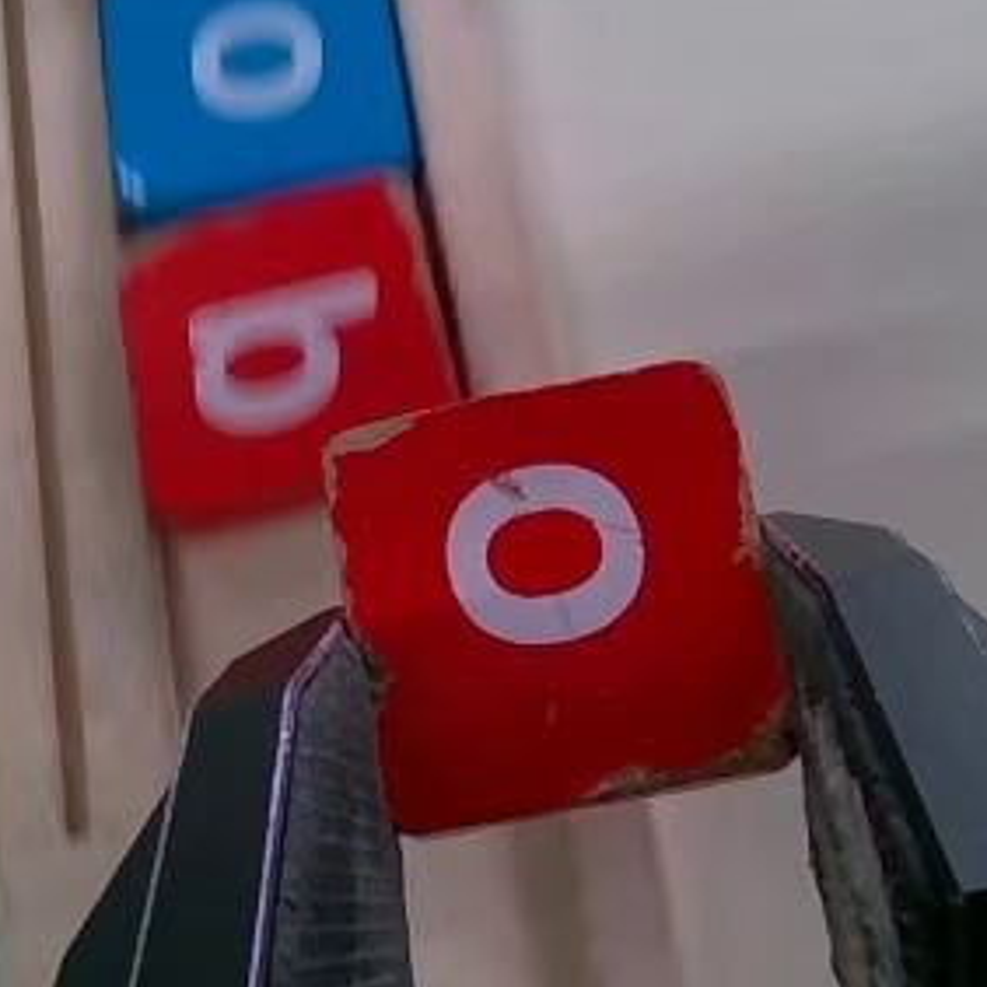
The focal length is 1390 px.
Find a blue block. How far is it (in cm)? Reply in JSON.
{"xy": [253, 61], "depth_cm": 13.7}
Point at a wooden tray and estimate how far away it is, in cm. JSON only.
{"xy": [103, 614], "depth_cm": 12.3}
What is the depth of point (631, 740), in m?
0.097
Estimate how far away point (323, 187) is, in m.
0.134
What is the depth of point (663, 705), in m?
0.097
